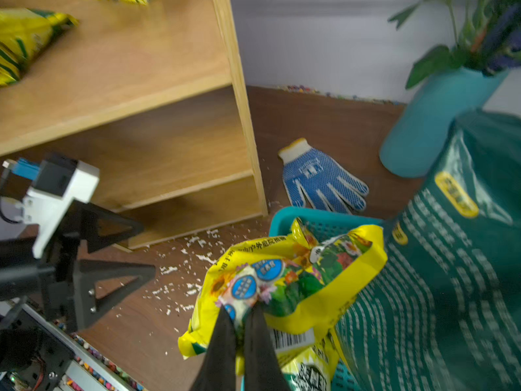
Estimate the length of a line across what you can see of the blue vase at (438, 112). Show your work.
Actual size ≈ 19.9 cm
Edges: (390, 170), (474, 70)
Size in pixels = √((474 − 390)² + (170 − 70)²) = 131 px
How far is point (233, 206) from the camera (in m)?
0.477
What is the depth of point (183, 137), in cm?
37.7
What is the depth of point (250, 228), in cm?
46.5
